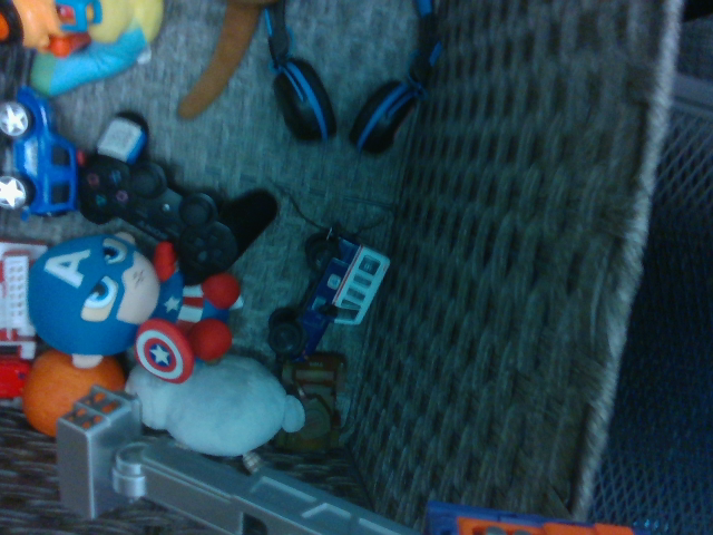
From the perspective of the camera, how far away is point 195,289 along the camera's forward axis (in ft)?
1.664

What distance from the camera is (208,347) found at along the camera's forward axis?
0.488 meters

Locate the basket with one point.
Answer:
[508, 255]

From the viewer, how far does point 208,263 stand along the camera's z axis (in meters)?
0.500
